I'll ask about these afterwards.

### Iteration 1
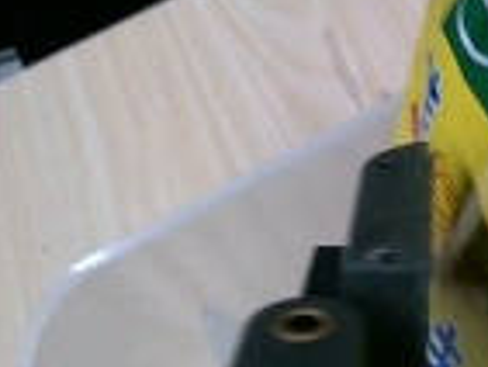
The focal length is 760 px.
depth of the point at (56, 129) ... 365 mm
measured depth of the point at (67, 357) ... 208 mm
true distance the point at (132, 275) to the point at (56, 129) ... 171 mm

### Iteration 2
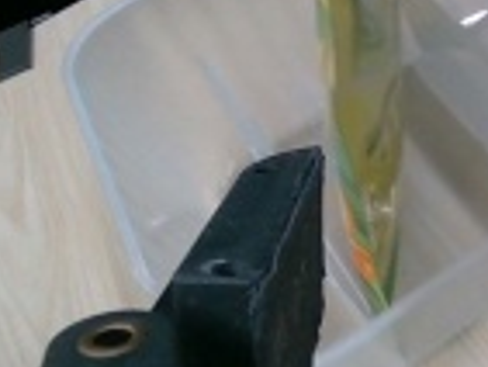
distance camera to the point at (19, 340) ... 335 mm
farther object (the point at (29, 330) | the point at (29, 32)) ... The point at (29, 32)

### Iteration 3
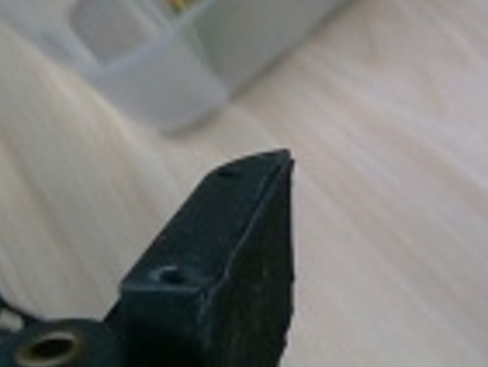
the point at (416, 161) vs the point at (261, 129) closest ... The point at (416, 161)

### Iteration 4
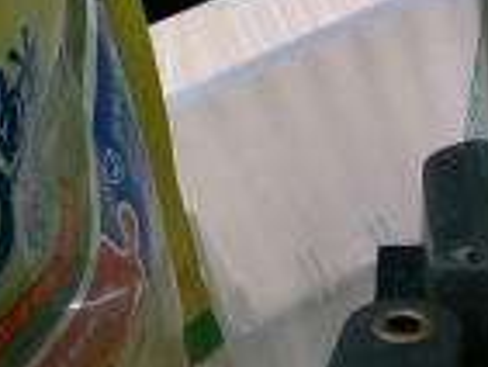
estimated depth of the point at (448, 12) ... 199 mm
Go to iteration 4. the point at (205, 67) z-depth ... 357 mm
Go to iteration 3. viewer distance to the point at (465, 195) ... 238 mm
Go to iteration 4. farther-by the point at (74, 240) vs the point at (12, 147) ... 22 mm
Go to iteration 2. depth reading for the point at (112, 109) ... 279 mm
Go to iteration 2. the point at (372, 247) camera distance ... 214 mm
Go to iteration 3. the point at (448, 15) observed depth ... 282 mm
